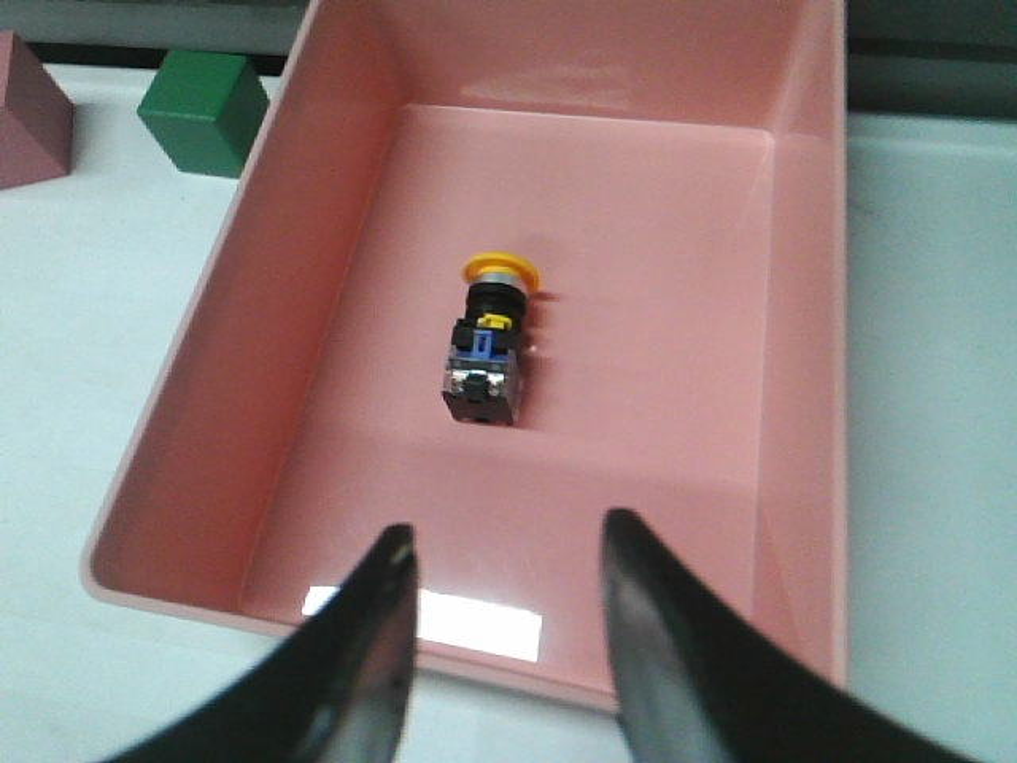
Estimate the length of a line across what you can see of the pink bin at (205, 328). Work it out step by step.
True size ≈ 23.8 cm
Opposite edges: (172, 355), (842, 355)
Size in the image = 842 - 172 = 670 px
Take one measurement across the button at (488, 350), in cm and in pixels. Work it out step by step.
True size ≈ 8.0 cm
Opposite edges: (476, 423), (504, 254)
Size in the image = √((504 - 476)² + (423 - 254)²) = 171 px
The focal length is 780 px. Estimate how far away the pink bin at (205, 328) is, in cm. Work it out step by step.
Depth = focal length · true size / size in the image = 780 · 23.8 / 670 = 27.7 cm
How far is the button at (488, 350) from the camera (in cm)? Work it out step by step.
Depth = focal length · true size / size in the image = 780 · 8.0 / 171 = 36.5 cm
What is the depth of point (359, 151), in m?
0.42
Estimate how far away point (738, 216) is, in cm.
40.9
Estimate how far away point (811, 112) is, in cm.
35.4
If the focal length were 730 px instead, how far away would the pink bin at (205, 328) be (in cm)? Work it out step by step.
Depth = focal length · true size / size in the image = 730 · 23.8 / 670 = 25.9 cm
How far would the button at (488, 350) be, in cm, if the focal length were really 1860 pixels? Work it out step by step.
Depth = focal length · true size / size in the image = 1860 · 8.0 / 171 = 87.0 cm
